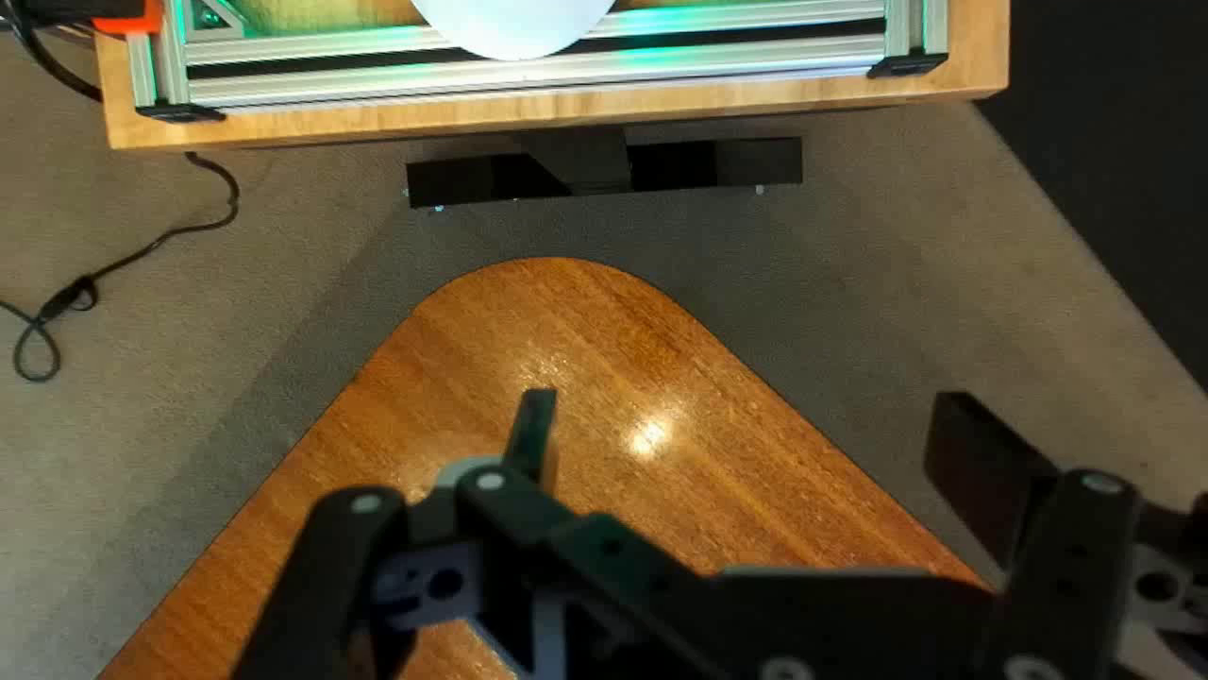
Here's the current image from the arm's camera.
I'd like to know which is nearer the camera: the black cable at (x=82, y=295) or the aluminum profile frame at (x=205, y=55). the aluminum profile frame
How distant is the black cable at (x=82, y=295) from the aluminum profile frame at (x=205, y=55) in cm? 121.6 cm
